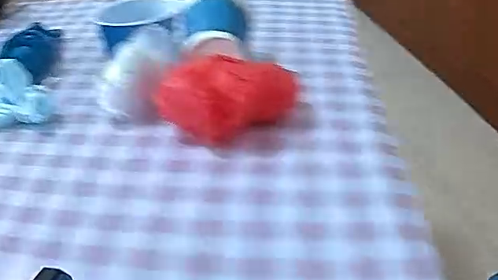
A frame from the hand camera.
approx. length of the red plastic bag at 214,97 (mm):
93
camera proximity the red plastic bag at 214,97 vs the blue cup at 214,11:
red plastic bag
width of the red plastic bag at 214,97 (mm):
61
